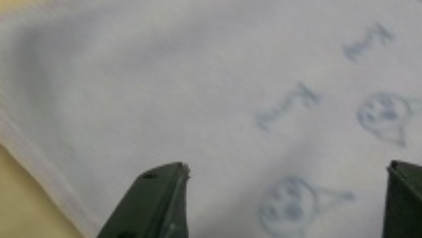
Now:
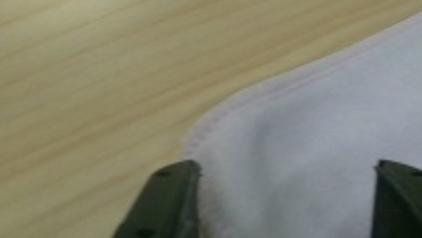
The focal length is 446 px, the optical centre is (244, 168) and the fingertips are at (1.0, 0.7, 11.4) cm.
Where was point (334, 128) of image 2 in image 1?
[108, 32]
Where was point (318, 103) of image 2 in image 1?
[95, 18]
